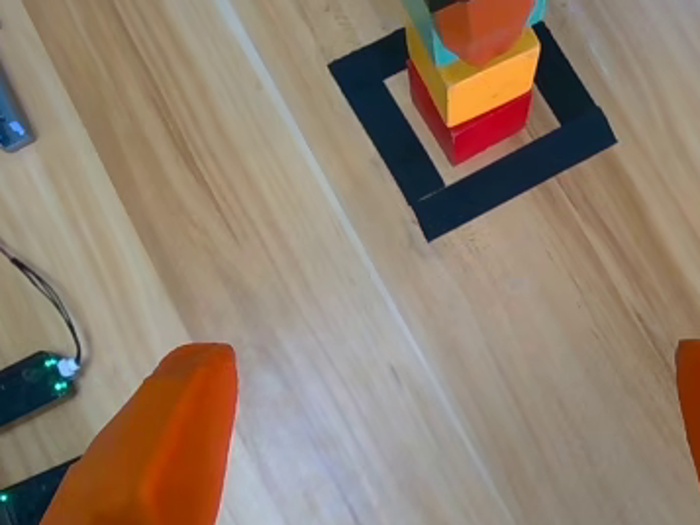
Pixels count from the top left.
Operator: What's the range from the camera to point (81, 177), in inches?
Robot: Maybe 15.3 in.
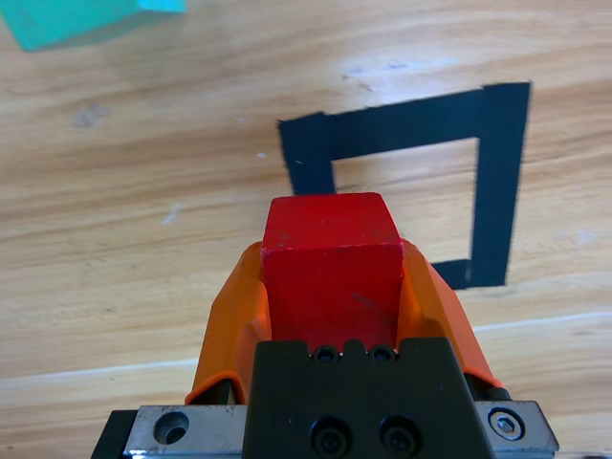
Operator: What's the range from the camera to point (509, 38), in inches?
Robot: Maybe 5.5 in.
